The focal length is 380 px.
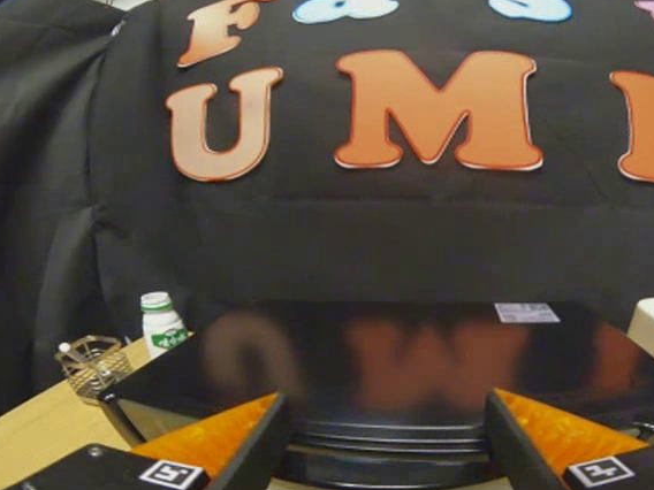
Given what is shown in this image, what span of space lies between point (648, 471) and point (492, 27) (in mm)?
704

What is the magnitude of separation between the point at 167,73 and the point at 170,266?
19.91 inches

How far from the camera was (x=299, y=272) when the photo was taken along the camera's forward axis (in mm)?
711

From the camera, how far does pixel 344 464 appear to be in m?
0.144

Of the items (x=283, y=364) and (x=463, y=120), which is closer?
(x=283, y=364)

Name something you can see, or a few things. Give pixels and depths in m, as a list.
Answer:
- toaster oven [405, 382]: 0.188 m

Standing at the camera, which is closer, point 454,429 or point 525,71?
point 454,429

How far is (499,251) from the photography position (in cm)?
58.9

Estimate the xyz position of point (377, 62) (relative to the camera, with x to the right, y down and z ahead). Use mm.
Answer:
(72, -363, 577)

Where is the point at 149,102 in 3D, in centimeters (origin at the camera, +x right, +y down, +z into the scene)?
(-41.6, -37.0, 73.3)

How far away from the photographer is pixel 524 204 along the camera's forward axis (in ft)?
1.833

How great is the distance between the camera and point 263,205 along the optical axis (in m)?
0.703

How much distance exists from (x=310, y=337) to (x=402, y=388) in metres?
0.092

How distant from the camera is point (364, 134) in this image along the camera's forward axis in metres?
0.616

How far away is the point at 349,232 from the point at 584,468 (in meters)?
0.610

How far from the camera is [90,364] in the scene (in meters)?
0.385

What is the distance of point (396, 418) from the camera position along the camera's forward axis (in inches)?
6.13

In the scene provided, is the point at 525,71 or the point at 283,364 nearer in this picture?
the point at 283,364
